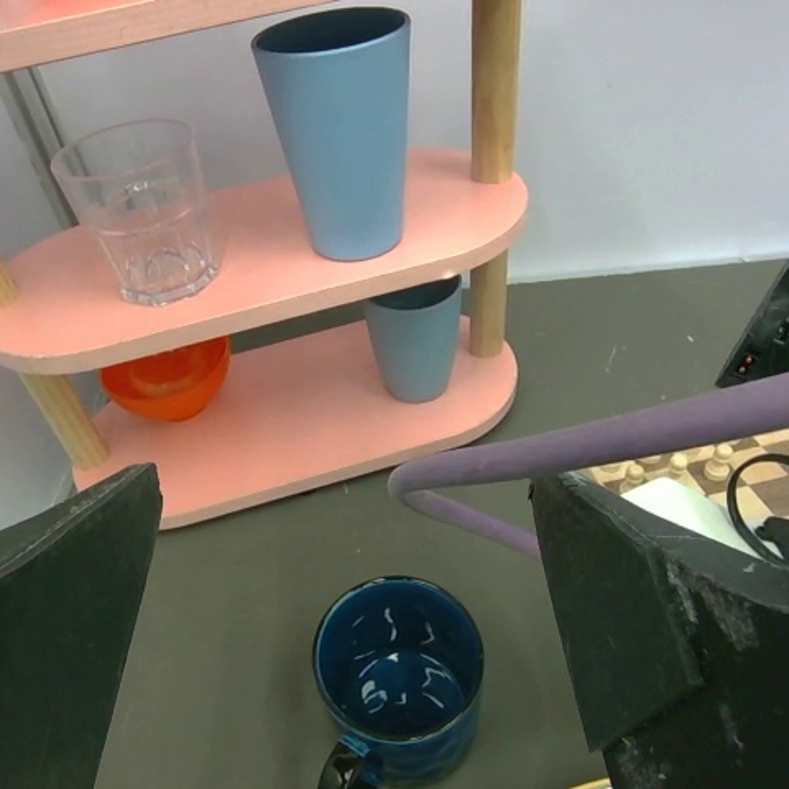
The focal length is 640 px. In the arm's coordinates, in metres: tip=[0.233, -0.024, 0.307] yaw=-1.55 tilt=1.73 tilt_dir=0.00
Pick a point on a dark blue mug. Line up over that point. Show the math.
Dark blue mug: at (398, 650)
Where the gripper would land: below the picture
Offset right in the picture ≈ -0.001 m
Offset up in the picture ≈ 0.096 m
Picture right, in the arm's axes = (cos(yaw), sin(yaw)) = (cos(-1.55), sin(-1.55)) = (0.021, -1.000)
Picture up, in the arm's axes = (-sin(yaw), cos(yaw)) = (1.000, 0.021)
Move = offset right * picture right + offset up * picture up = -0.001 * (0.021, -1.000) + 0.096 * (1.000, 0.021) = (0.096, 0.003) m
New position = tip + move = (0.233, -0.024) + (0.096, 0.003) = (0.329, -0.021) m
Distance to move = sqrt(0.096^2 + 0.003^2) = 0.096 m
Lined up already (within 0.02 m)? 0.096 >= 0.02, so no
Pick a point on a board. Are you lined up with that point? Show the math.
Board: at (775, 489)
Where the gripper would land: below the picture
Offset right in the picture ≈ 0.264 m
Offset up in the picture ≈ 0.196 m
Picture right, in the arm's axes = (cos(yaw), sin(yaw)) = (cos(-1.55), sin(-1.55)) = (0.021, -1.000)
Picture up, in the arm's axes = (-sin(yaw), cos(yaw)) = (1.000, 0.021)
Move = offset right * picture right + offset up * picture up = 0.264 * (0.021, -1.000) + 0.196 * (1.000, 0.021) = (0.202, -0.260) m
New position = tip + move = (0.233, -0.024) + (0.202, -0.260) = (0.435, -0.284) m
Distance to move = sqrt(0.202^2 + (-0.260)^2) = 0.329 m
Lined up (within 0.02 m)? 0.329 >= 0.02, so no
